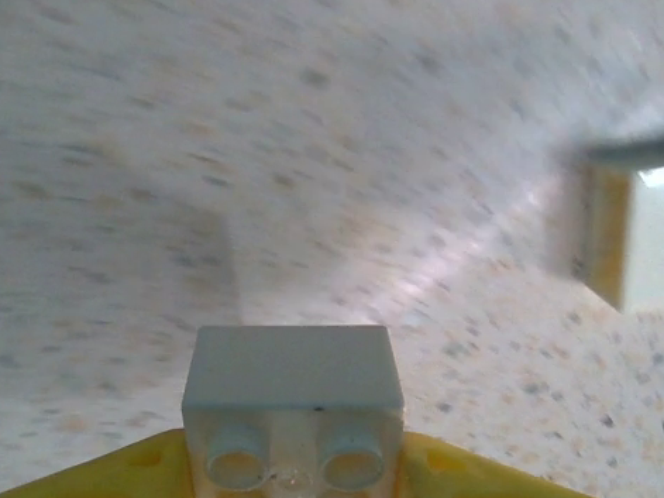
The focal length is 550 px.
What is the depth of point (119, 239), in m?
0.13
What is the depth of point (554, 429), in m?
0.15
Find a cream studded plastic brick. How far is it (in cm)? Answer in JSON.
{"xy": [293, 391], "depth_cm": 8.0}
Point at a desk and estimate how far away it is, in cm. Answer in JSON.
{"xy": [119, 136], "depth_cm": 12.0}
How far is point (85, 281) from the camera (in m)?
0.13
